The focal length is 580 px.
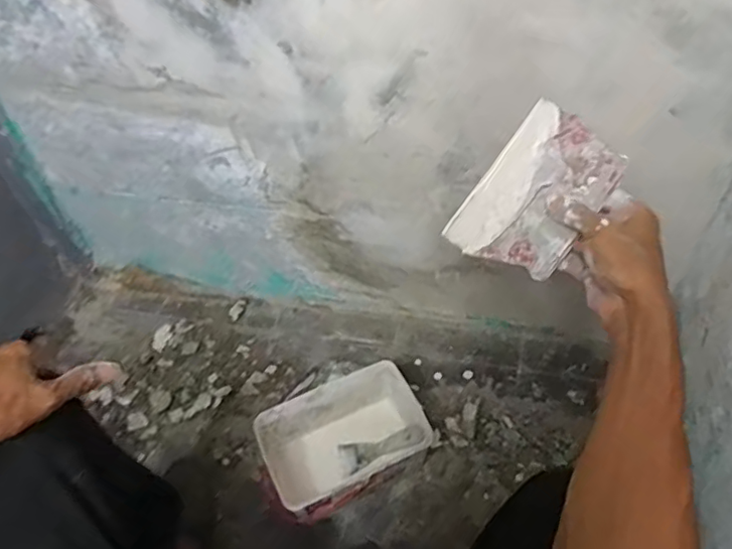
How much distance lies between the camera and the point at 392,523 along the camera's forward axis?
0.934 metres

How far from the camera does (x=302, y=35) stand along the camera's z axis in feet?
2.589

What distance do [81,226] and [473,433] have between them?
0.843m

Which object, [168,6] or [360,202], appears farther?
[360,202]

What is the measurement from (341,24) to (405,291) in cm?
52.6

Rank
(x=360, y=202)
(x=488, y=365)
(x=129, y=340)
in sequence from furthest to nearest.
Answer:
(x=129, y=340) → (x=488, y=365) → (x=360, y=202)

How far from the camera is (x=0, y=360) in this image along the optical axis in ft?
1.676

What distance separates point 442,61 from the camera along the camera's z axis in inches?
29.73

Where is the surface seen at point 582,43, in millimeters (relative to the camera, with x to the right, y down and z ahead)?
(272, -288, 693)

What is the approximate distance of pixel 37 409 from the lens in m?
0.505

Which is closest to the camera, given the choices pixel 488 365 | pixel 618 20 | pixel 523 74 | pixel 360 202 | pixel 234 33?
pixel 618 20

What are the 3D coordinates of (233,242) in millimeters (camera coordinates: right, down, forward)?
(-248, -62, 1154)

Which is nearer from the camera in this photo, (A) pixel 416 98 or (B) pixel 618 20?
(B) pixel 618 20

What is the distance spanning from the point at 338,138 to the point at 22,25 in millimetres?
464

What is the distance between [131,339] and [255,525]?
48.9 centimetres

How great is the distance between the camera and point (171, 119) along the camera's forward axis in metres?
0.954

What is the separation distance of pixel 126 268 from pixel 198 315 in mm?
176

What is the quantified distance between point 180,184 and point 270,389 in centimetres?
40.0

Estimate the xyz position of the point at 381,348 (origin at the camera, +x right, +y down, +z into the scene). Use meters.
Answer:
(0.035, 0.147, 1.163)

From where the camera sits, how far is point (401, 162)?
2.963ft

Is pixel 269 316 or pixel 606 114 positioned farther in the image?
pixel 269 316

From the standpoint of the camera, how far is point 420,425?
945 millimetres

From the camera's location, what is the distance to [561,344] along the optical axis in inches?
43.80
